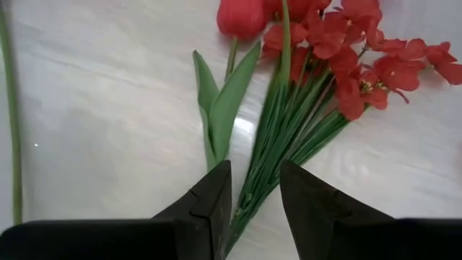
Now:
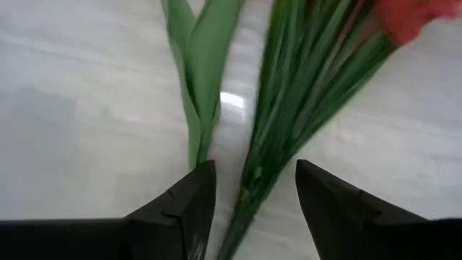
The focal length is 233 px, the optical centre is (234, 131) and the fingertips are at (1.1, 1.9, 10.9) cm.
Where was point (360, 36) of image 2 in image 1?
[326, 110]
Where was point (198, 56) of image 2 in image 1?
[217, 118]
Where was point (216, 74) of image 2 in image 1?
[227, 129]
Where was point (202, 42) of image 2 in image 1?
[219, 108]
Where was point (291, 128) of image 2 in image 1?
[274, 170]
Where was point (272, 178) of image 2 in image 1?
[259, 200]
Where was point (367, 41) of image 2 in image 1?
[331, 114]
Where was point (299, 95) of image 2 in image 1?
[280, 149]
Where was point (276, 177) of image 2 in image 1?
[263, 199]
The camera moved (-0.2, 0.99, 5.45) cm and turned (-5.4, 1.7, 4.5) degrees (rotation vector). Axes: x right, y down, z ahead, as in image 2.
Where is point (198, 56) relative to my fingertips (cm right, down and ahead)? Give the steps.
Match in image 1: (217, 118)
Lens distortion: small
Without the rotation = (217, 118) rotated by (5.4, -1.7, -4.5) degrees = (208, 97)
Shift in y = 97 - 56 = 41 px
Pixels from centre = 97 - 131 = -34 px
Depth = (focal length × move down - pixels from centre × move ahead) / shift = (233 × 0.99 - (-34) × 5.45) / 41 = (230.67 - (-185.3)) / 41 = 415.97 / 41 = 10.1 cm
Right of the camera = (x - centre x) × depth / focal length = (198 - 234) × 10.1 / 233 = -1.6 cm
Down from the camera = (y - centre y) × depth / focal length = (56 - 131) × 10.1 / 233 = -3.3 cm
Offset = (right, down, depth) - fingertips = (-1.6, -3.3, 10.1) - (1.1, 1.9, 10.9) = (-2.7, -5.2, -0.8) cm
Is that point where the fingertips would close? no
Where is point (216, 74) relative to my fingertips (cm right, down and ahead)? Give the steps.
Match in image 1: (227, 129)
Lens distortion: small
Without the rotation = (227, 129) rotated by (5.4, -1.7, -4.5) degrees = (219, 108)
Shift in y = 108 - 74 = 34 px
Pixels from centre = 108 - 131 = -23 px
Depth = (focal length × move down - pixels from centre × move ahead) / shift = (233 × 0.99 - (-23) × 5.45) / 34 = (230.67 - (-125.35)) / 34 = 356.02 / 34 = 10.5 cm
Right of the camera = (x - centre x) × depth / focal length = (216 - 234) × 10.5 / 233 = -0.8 cm
Down from the camera = (y - centre y) × depth / focal length = (74 - 131) × 10.5 / 233 = -2.6 cm
Offset = (right, down, depth) - fingertips = (-0.8, -2.6, 10.5) - (1.1, 1.9, 10.9) = (-1.9, -4.5, -0.4) cm
Is that point where the fingertips would close? no
